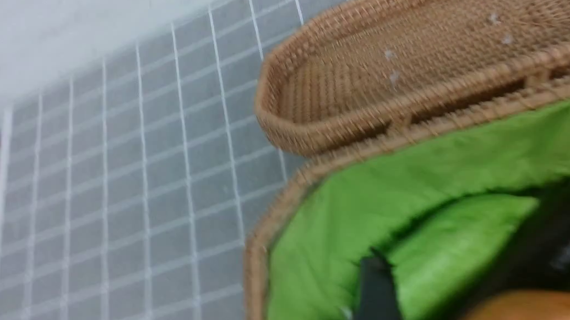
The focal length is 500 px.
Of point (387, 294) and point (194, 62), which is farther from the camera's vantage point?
point (194, 62)

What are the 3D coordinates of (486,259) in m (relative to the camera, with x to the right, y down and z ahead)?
(0.107, 0.053, 0.259)

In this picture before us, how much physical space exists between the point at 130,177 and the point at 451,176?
1.099ft

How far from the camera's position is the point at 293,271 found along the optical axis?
0.277 metres

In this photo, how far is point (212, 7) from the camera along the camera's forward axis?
22.32 inches

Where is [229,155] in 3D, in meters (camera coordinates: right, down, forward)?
(-0.052, -0.004, 0.465)

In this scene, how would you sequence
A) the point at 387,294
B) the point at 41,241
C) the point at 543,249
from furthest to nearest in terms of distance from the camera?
the point at 41,241
the point at 543,249
the point at 387,294

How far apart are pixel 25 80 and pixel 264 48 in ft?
1.172

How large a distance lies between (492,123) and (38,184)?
0.489 metres

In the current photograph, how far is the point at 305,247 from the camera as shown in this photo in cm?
27.9

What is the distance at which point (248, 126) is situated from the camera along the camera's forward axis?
46.9cm

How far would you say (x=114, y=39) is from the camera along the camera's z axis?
0.627 metres

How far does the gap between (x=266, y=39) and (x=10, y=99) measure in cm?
39.2

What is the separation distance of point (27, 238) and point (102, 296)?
141 mm

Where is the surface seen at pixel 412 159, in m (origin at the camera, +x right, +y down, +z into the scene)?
(0.072, 0.000, 0.278)

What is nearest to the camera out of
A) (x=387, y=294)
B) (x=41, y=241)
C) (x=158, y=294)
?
(x=387, y=294)

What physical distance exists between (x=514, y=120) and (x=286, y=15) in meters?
0.310

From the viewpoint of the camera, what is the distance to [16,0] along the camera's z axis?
0.583 metres

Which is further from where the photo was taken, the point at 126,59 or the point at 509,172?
the point at 126,59

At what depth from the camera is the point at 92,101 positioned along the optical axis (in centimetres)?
58.9

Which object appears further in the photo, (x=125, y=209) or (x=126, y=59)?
(x=126, y=59)

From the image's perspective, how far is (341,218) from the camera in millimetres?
282

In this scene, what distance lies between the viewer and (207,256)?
16.88 inches
